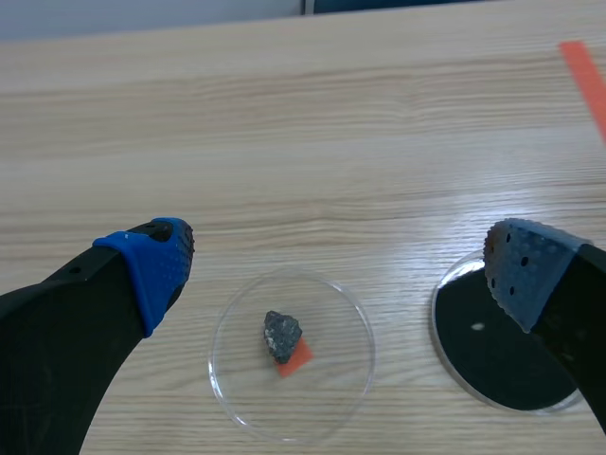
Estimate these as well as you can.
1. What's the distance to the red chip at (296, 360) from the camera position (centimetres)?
20.9 cm.
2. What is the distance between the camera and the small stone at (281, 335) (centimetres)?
19.8 cm.
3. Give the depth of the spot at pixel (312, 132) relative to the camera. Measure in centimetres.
28.5 cm.
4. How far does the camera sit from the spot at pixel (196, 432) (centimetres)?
19.7 cm.
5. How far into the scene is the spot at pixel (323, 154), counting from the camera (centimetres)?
27.4 cm.
